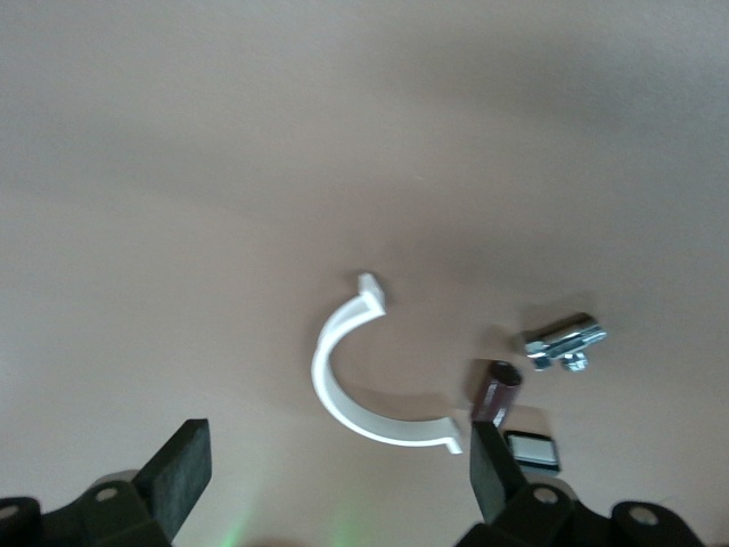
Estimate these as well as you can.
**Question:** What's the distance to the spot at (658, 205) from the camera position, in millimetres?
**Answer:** The spot at (658, 205) sits about 297 mm away.

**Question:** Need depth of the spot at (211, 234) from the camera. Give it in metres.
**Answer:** It's roughly 0.335 m from the lens.

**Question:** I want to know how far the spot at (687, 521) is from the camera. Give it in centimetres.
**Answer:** Roughly 47.6 cm.

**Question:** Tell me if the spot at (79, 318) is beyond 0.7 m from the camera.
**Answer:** no

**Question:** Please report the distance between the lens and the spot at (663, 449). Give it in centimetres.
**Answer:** The depth is 42.1 cm.

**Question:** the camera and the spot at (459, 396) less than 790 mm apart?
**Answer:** yes

